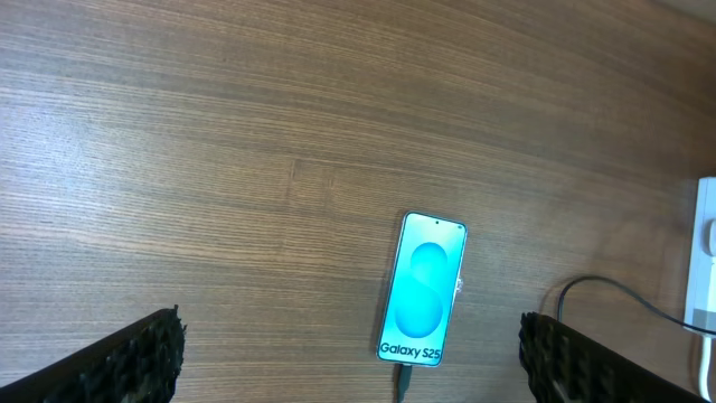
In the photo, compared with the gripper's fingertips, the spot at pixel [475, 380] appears lower.
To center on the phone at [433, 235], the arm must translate right.
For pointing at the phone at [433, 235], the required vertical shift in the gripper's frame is down.
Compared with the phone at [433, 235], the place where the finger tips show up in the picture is lower.
